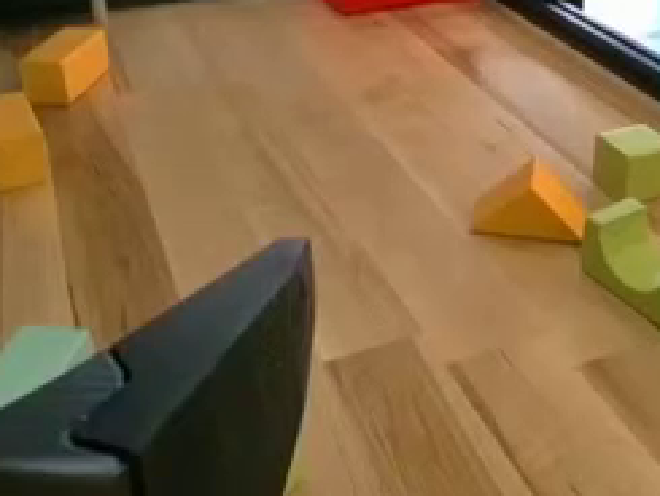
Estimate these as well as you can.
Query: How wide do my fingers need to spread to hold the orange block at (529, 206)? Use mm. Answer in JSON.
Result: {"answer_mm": 47}
